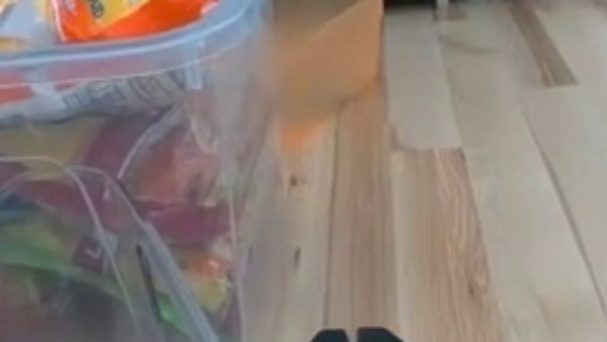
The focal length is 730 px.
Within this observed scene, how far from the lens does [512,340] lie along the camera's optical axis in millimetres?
302

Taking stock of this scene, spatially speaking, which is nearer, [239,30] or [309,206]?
[239,30]

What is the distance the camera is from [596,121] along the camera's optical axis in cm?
46.4

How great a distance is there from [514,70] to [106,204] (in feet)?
1.23

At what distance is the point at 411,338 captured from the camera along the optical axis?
1.018 feet

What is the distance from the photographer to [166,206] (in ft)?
0.90

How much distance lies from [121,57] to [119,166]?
0.05 meters

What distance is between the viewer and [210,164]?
26.7 centimetres

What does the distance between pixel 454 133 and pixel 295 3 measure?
0.585ft

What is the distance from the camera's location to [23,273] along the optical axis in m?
0.29

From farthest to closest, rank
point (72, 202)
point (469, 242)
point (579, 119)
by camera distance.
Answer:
point (579, 119) > point (469, 242) > point (72, 202)

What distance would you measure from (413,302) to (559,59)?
304mm

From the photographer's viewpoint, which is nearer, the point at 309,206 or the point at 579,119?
the point at 309,206

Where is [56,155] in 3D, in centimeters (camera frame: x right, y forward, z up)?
(-8.7, 25.6, 0.5)

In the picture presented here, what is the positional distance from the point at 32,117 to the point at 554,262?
0.24 m

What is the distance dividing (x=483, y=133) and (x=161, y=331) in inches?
10.24

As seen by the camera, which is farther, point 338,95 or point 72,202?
point 338,95

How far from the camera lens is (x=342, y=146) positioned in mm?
476

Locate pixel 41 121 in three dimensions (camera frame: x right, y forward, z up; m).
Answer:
(-0.089, 0.247, 0.016)

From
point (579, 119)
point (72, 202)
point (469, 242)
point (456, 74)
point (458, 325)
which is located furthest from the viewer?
point (456, 74)

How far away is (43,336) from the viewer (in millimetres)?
308

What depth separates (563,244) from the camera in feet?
1.17

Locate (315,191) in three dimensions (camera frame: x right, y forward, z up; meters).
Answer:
(0.007, 0.428, -0.012)
